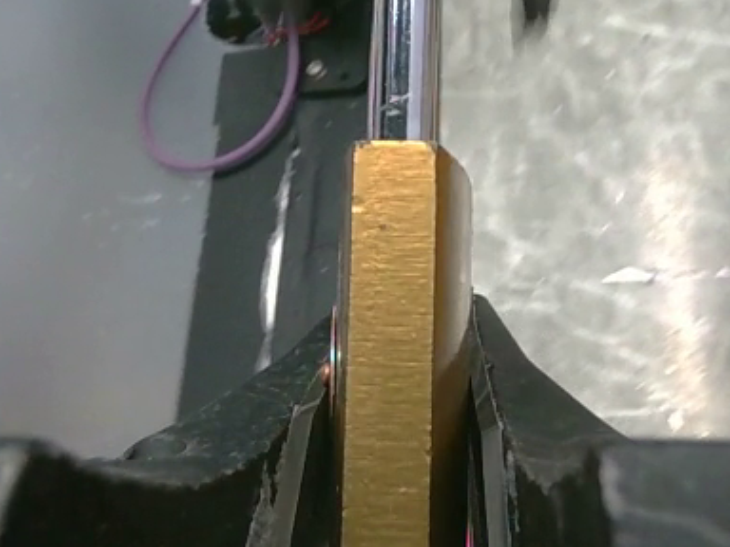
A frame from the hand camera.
From the flat brass padlock at (390, 528) to the spot at (286, 130) it is 47 cm.
A string stretched from the spot at (702, 261) to the spot at (462, 14) would measure 25 cm.
From where the picture was taken, the spot at (115, 261) is about 52 cm away.
From where the picture was taken, the flat brass padlock at (390, 528) is about 8 cm away.
Looking through the camera, the spot at (232, 428) is about 9 cm away.
The spot at (462, 14) has a depth from the camera of 54 cm.
Going straight from the spot at (508, 14) to the spot at (115, 261) covers 33 cm.
